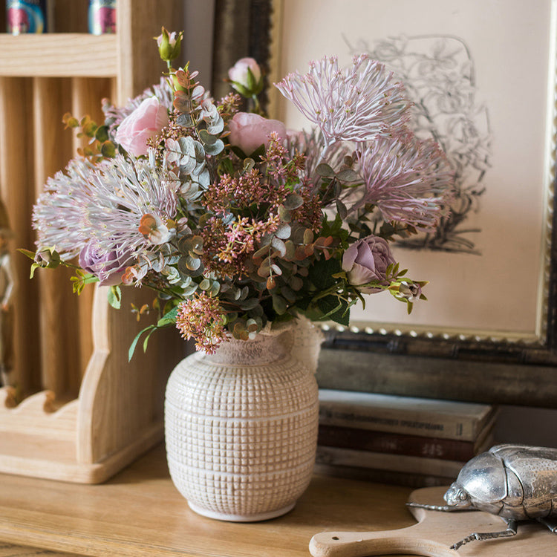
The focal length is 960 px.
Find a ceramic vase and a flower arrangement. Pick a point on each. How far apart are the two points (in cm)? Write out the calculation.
Ceramic vase: pixel (243, 426), depth ~ 103.6 cm
Flower arrangement: pixel (246, 198), depth ~ 96.7 cm
Difference in the image plane ~ 23.9 cm
Depth difference = 103.6 - 96.7 = 6.9 cm
Distance = sqrt(difference in the image plane**2 + depth difference**2) = sqrt(23.9**2 + 6.9**2) = 24.9 cm
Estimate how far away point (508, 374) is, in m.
1.192
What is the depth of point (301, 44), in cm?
122.8
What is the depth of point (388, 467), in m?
1.168
